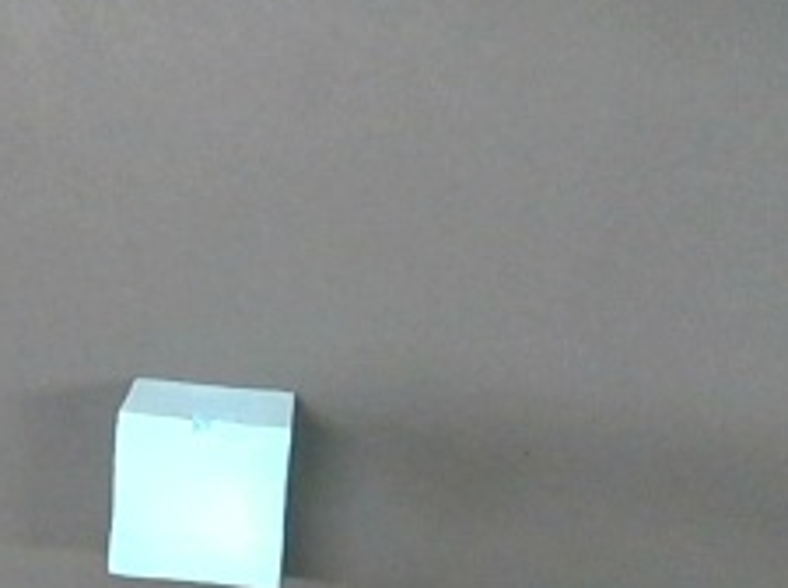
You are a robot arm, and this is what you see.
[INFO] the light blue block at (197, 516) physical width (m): 0.057
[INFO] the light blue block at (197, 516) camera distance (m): 0.467
